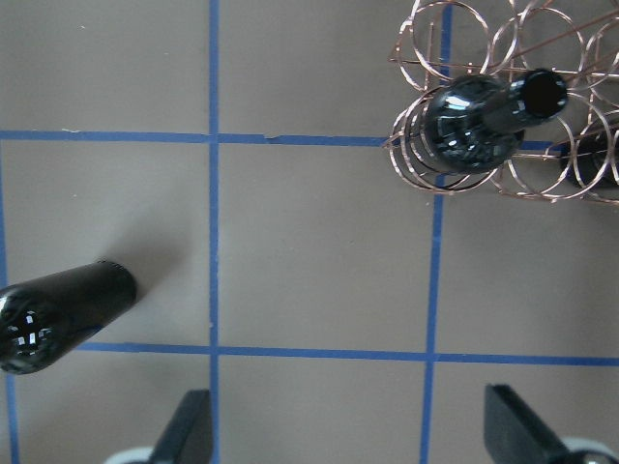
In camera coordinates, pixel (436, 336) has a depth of 0.504m.
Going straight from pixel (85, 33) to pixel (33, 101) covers 0.094m.
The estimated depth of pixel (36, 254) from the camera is 0.500m.
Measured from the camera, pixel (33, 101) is 0.480m away.
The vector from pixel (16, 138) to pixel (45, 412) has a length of 0.317m.
